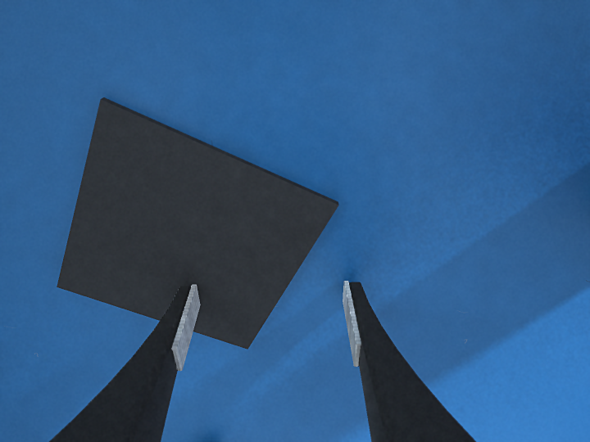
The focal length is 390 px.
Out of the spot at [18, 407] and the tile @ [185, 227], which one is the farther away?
the spot at [18, 407]
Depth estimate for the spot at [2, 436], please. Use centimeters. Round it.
roughly 23 cm
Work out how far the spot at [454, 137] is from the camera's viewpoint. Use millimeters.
roughly 133 mm
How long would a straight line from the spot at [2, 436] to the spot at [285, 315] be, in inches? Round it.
roughly 7 in
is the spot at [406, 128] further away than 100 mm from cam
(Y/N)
Y
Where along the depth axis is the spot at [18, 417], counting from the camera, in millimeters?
roughly 216 mm
